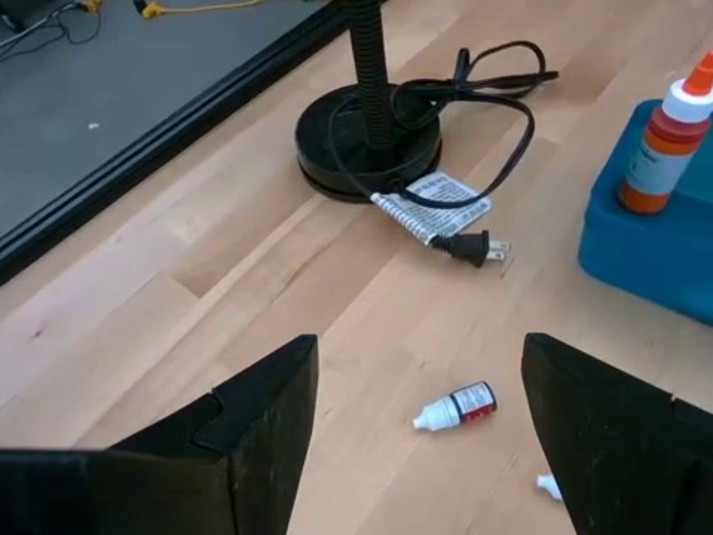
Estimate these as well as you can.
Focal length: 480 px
More than 4000 millimetres between the camera and the surface at (76,63)? -> No.
More than 200 millimetres between the camera and the surface at (119,207)? -> Yes.
More than 800 millimetres between the camera and the surface at (11,208)? -> Yes.
